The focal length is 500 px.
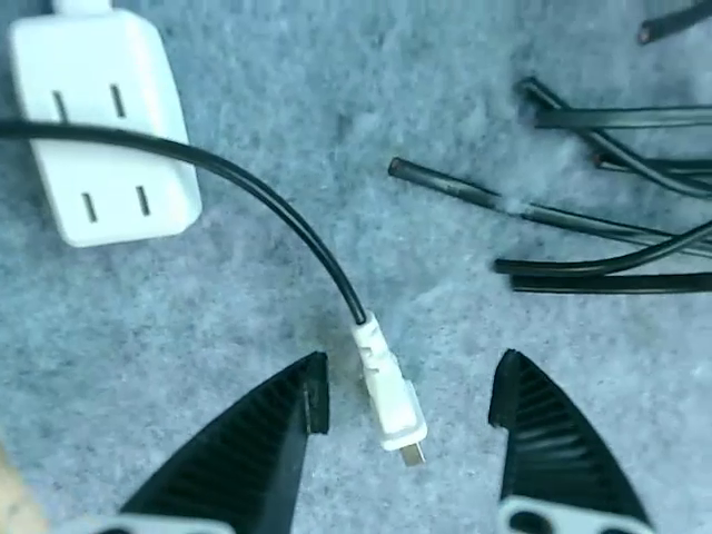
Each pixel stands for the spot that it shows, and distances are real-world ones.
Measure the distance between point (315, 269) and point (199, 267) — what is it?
0.03m

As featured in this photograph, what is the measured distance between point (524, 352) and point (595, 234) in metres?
0.05

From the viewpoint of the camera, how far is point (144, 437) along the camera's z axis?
159 mm

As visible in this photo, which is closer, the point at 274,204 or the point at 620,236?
the point at 274,204

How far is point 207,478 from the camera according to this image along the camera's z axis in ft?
0.28

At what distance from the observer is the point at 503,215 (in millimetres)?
152

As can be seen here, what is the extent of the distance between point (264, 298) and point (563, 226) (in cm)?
9.3

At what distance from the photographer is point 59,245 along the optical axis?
131mm

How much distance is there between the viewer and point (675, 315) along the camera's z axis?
7.10 inches

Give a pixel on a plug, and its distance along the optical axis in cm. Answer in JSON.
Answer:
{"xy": [386, 398], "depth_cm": 14.1}

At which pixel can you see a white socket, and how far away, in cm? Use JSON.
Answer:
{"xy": [106, 119], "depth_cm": 10.9}

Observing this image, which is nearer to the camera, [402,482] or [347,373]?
[347,373]

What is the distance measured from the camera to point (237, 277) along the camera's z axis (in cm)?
14.3

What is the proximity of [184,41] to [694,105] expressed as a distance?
0.14 metres

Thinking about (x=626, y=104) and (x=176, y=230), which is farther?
(x=626, y=104)

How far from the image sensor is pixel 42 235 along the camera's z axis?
12.9 centimetres

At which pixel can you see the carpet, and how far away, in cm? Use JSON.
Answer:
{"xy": [168, 335], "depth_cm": 14.6}

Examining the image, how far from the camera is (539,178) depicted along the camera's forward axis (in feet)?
0.49

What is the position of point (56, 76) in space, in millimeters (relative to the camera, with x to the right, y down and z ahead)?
(-65, -39, 104)

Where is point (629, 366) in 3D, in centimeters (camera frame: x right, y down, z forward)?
(9.6, 3.7, 18.7)
